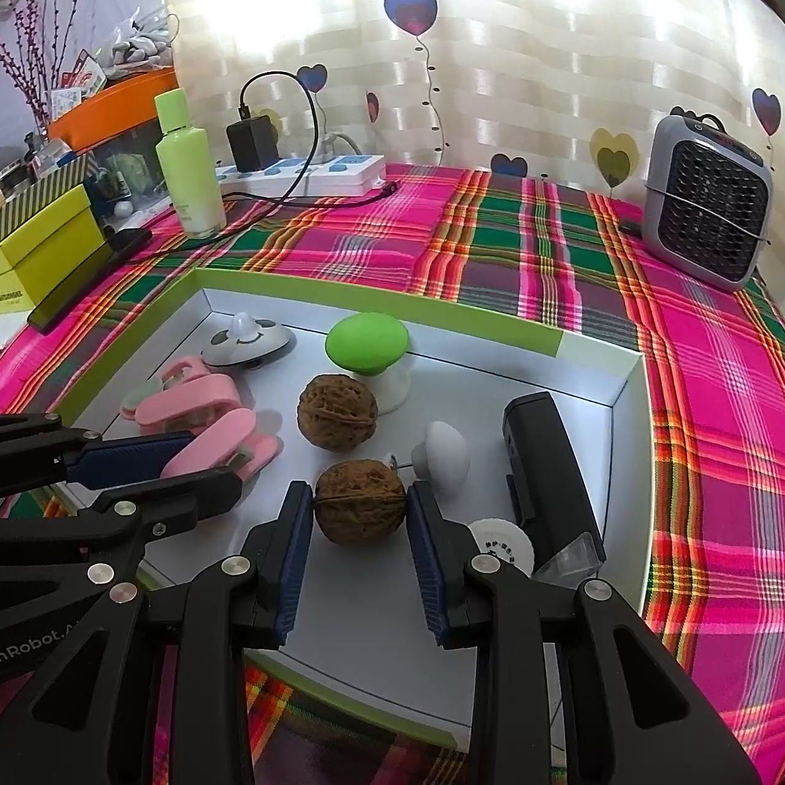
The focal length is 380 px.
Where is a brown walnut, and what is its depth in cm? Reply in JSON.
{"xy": [360, 508], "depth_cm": 10.9}
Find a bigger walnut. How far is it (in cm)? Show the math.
Position in the image: (337, 416)
Opposite edges: (299, 400), (376, 426)
Size in pixels = √((376 - 299)² + (426 - 400)²) = 81 px
Physical size ≈ 3.1 cm
Distance from the camera = focal length · physical size / size in pixels = 380 · 3.1 / 81 = 14.5 cm
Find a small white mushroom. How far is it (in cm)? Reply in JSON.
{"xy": [445, 456], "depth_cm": 11.9}
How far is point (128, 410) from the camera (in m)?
0.15
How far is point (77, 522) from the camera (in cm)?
7.8
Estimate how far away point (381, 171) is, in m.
0.35
